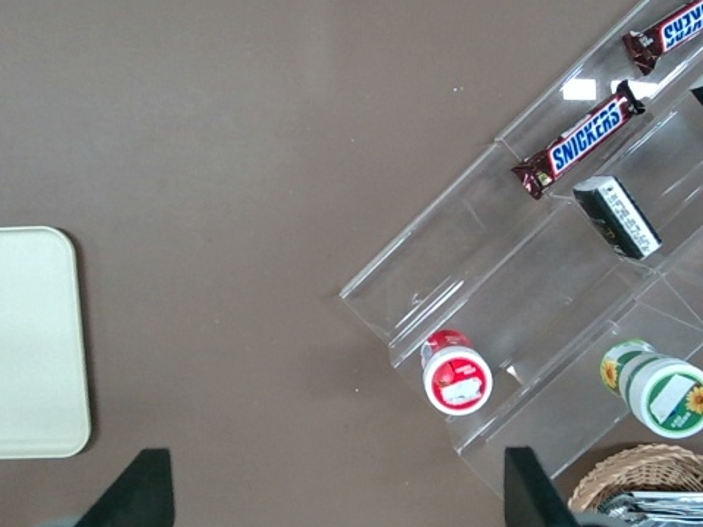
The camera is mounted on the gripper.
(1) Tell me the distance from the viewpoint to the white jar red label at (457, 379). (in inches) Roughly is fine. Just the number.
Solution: 17
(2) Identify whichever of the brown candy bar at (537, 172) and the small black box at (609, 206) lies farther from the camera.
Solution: brown candy bar
